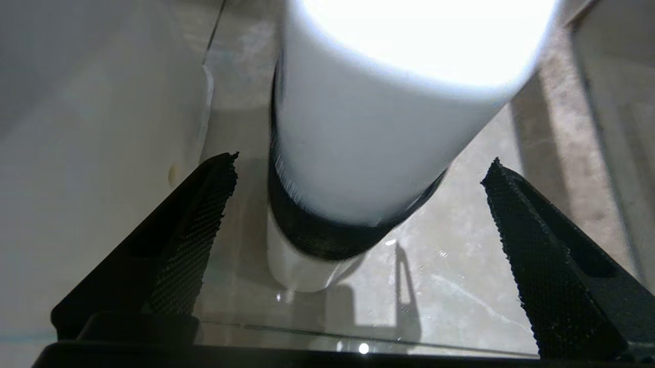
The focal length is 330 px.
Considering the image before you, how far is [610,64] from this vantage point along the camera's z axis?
24.8 cm

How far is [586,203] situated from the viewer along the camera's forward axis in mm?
218

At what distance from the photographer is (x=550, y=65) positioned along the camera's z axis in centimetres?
25.3

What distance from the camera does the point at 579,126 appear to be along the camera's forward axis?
0.24 metres

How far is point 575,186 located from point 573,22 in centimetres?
15.4

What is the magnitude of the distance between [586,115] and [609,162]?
0.04m

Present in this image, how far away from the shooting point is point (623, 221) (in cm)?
21.7

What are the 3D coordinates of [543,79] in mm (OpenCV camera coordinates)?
(162, -79, 247)

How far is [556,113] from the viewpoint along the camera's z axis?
23.9 centimetres

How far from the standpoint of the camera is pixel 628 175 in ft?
0.72

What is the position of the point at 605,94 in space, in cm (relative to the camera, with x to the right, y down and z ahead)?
(21.3, -6.9, 25.1)

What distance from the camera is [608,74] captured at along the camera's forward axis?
249 mm

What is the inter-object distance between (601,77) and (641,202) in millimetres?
102
